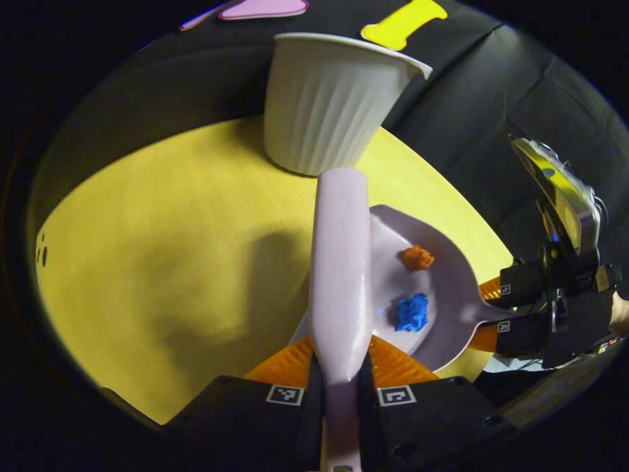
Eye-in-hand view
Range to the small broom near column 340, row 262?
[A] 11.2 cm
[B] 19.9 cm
[A]
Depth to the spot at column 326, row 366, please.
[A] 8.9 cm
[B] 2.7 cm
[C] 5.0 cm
[A]
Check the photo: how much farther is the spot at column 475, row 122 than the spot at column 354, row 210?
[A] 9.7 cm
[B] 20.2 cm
[B]
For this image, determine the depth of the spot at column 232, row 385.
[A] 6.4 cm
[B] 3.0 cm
[A]
